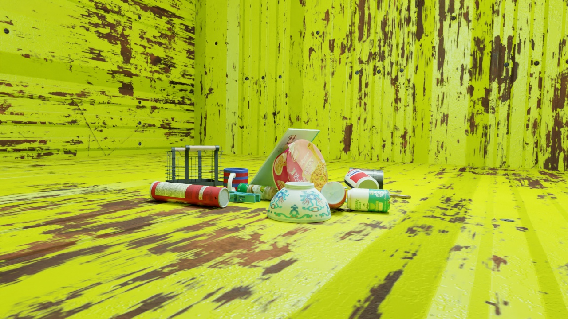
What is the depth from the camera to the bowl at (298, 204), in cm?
91.5
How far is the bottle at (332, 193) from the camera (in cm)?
101.2
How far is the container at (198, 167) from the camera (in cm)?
137.7
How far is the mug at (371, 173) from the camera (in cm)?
134.0
